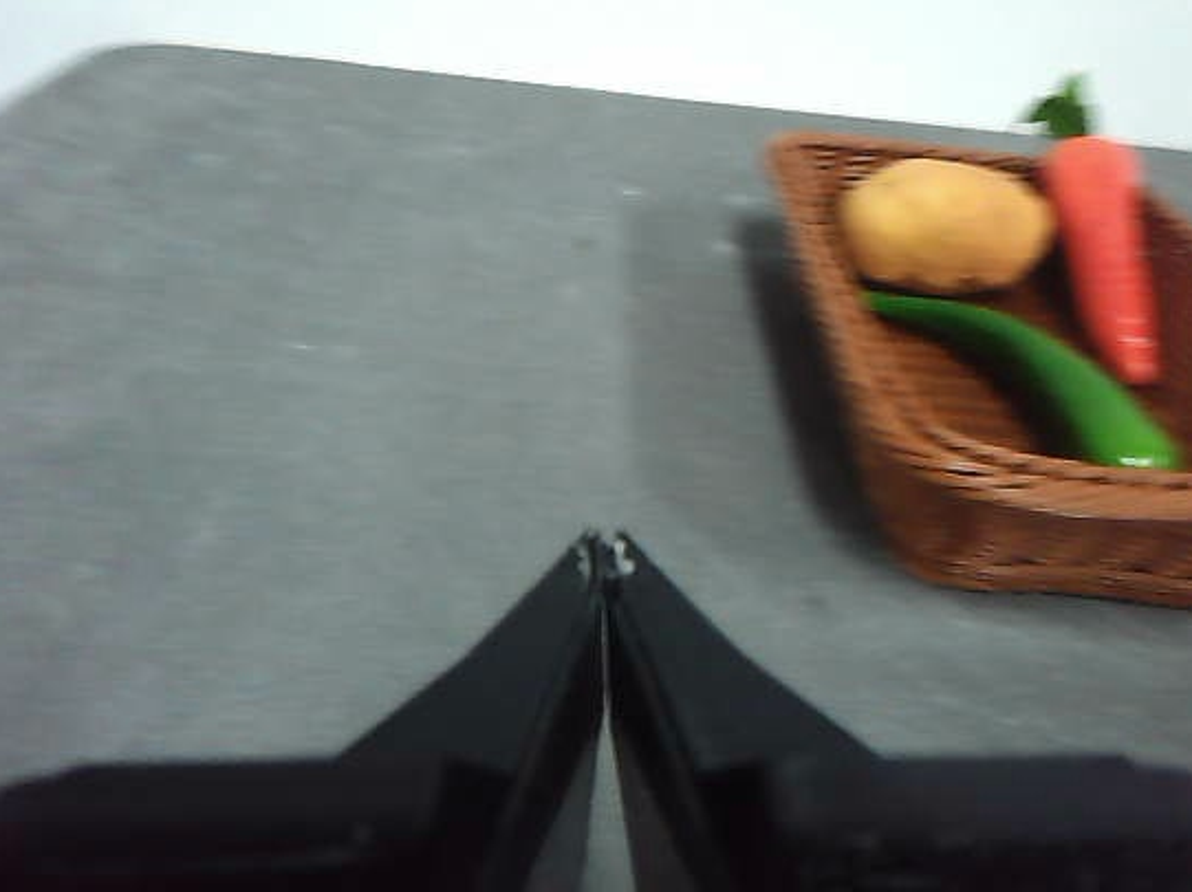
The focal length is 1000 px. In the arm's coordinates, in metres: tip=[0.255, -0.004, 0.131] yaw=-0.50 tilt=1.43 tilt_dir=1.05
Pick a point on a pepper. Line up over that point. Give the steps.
Pepper: pixel (1041, 379)
Where the gripper would land: below the image
Error right in the image ≈ 0.176 m
Error up in the image ≈ 0.223 m
Image right, in the arm's axes = (cos(yaw), sin(yaw)) = (cos(-0.50), sin(-0.50)) = (0.878, -0.479)
Image up, in the arm's axes = (-sin(yaw), cos(yaw)) = (0.479, 0.878)
Move = error right × image right + error up × image up = 0.176 × (0.878, -0.479) + 0.223 × (0.479, 0.878) = (0.261, 0.111) m
Goal = tip + move = (0.255, -0.004) + (0.261, 0.111) = (0.516, 0.107) m
Length of the move = √(0.261² + 0.111²) = 0.284 m
Lined up before moving (within 0.02 m)? 0.284 ≥ 0.02, so no
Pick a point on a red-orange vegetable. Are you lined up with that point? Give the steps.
Red-orange vegetable: pixel (1111, 256)
Where the gripper would land: below the image
Error right in the image ≈ 0.237 m
Error up in the image ≈ 0.313 m
Image right, in the arm's axes = (cos(yaw), sin(yaw)) = (cos(-0.50), sin(-0.50)) = (0.878, -0.479)
Image up, in the arm's axes = (-sin(yaw), cos(yaw)) = (0.479, 0.878)
Move = error right × image right + error up × image up = 0.237 × (0.878, -0.479) + 0.313 × (0.479, 0.878) = (0.358, 0.161) m
Goal = tip + move = (0.255, -0.004) + (0.358, 0.161) = (0.613, 0.157) m
Length of the move = √(0.358² + 0.161²) = 0.393 m
Lined up (within 0.02 m)? 0.393 ≥ 0.02, so no
